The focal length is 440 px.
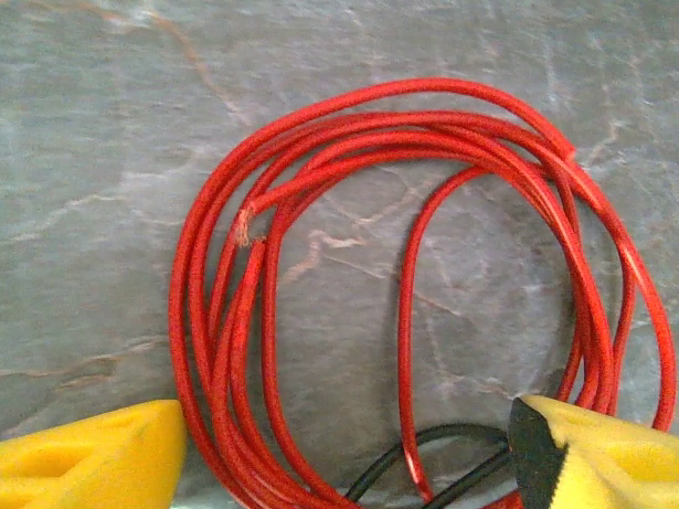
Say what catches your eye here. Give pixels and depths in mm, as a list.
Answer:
- red coil [218,359]: 93 mm
- table [92,116]: 96 mm

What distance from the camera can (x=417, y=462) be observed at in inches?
4.41

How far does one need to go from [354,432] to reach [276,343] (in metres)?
0.03

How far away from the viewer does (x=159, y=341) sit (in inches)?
3.86

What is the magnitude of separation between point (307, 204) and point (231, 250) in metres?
0.02

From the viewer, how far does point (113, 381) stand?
0.10 m

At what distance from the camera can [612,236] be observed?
124 mm

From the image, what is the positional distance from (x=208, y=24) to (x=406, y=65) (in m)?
0.05

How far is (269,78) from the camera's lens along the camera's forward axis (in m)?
0.11

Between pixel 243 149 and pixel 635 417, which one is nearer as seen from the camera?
pixel 243 149

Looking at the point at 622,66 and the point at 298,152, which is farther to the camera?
the point at 622,66

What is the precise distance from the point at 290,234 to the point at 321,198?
0.040 feet

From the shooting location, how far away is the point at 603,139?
138 millimetres

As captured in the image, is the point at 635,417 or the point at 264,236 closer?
the point at 264,236

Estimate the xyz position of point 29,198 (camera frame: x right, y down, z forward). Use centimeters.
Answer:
(-6.6, -1.2, 9.2)

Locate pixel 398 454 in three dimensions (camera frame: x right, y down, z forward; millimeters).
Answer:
(15, 52, 112)

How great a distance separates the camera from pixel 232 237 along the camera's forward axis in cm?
9.9

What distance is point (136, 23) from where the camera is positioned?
9.9 cm
